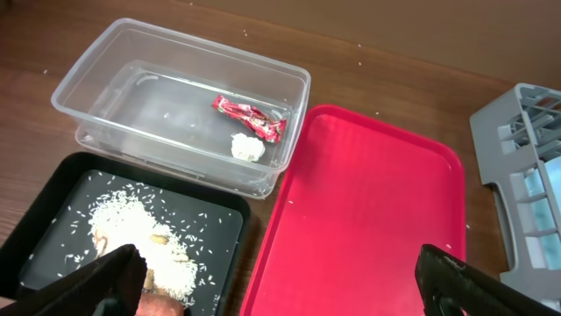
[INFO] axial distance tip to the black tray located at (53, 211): 23.9 cm.
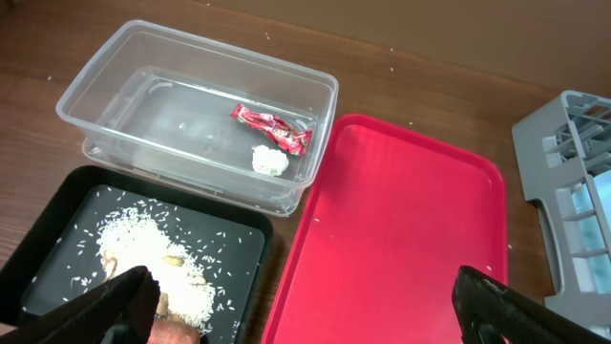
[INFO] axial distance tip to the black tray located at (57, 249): 22.5 cm.
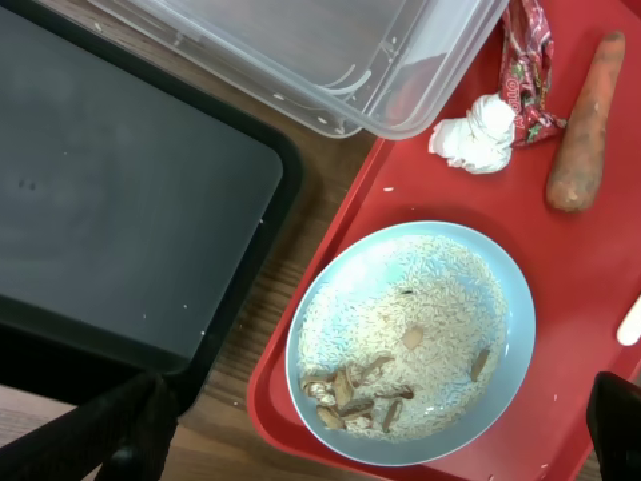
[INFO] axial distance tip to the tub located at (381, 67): 22.2 cm.
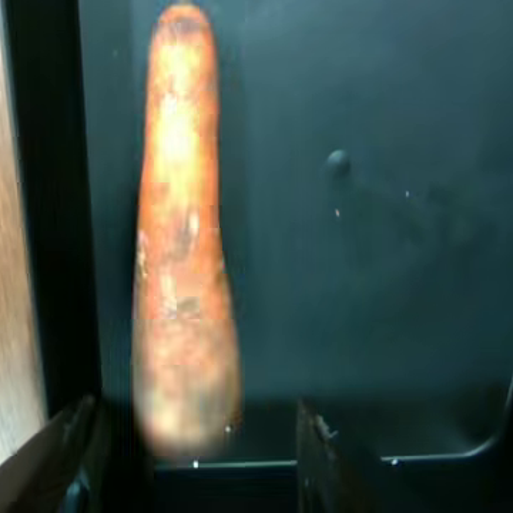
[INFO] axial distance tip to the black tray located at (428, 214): 8.3 cm.
